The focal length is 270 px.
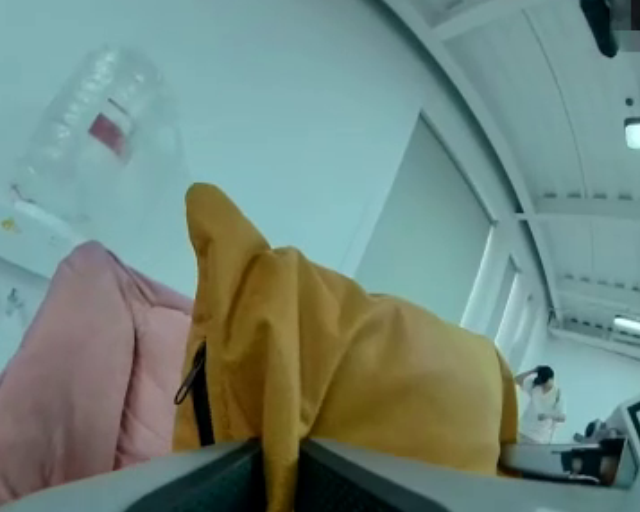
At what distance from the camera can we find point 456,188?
2140mm

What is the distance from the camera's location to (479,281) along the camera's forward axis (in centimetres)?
244.5

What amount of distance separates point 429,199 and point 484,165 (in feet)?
2.761

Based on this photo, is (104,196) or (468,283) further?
(468,283)

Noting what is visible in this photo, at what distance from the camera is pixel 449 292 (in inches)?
83.82

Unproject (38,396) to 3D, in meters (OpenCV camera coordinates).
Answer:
(-0.236, 0.109, 0.134)

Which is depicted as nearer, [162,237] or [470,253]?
[162,237]

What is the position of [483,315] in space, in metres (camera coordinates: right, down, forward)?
(1.498, 0.495, 2.292)

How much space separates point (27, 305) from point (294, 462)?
2.243 feet

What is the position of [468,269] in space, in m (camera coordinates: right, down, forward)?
(1.326, 0.086, 2.326)

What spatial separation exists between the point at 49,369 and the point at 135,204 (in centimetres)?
78.2

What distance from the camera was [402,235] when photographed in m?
1.716

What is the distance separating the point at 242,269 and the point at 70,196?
723 millimetres

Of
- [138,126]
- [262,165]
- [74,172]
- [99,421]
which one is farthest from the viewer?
[262,165]

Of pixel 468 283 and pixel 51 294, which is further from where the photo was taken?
pixel 468 283

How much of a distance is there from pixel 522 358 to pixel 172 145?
14.819ft

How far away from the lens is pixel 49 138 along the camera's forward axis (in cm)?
43.7

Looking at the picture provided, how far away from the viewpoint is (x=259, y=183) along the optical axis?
3.494 ft

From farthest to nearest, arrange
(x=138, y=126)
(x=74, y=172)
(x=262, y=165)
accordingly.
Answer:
(x=262, y=165) > (x=138, y=126) > (x=74, y=172)

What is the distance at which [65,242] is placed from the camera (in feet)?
1.465

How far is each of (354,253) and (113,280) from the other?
1.148 metres

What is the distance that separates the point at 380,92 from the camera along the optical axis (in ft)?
4.784

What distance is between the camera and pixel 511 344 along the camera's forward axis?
306.0 cm
